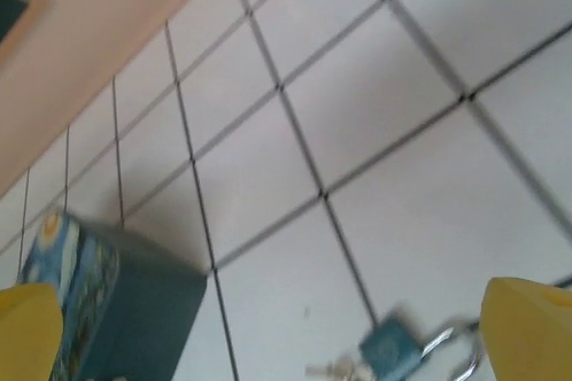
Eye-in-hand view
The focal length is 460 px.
Q: how far are the fingertips from the key at column 342, row 376? I need it in cm. Number only.
Answer:
17.0
How far the fingers are from the padlock at column 392, row 344? I need it in cm. Number only.
Answer:
15.5
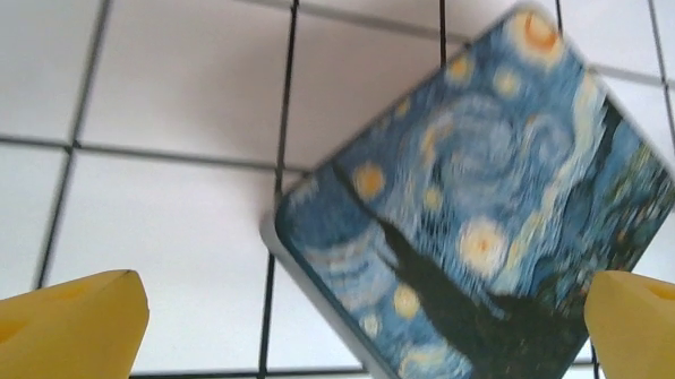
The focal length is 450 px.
Q: how far are the fingertips from the painted box at column 487, row 229? I need it in cm. Number only.
Answer:
10.6
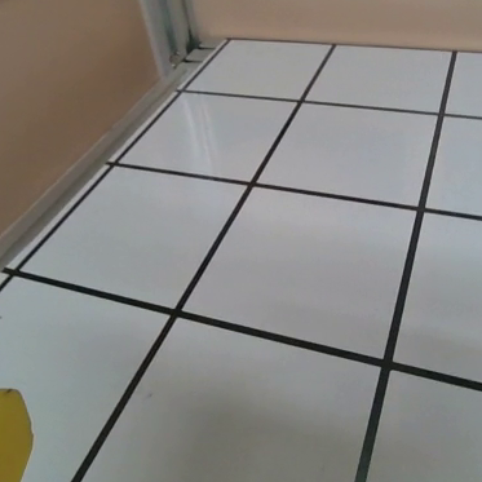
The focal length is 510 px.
Q: how far are the fingertips from the white tiles? I need it in cm. Number only.
Answer:
28.3
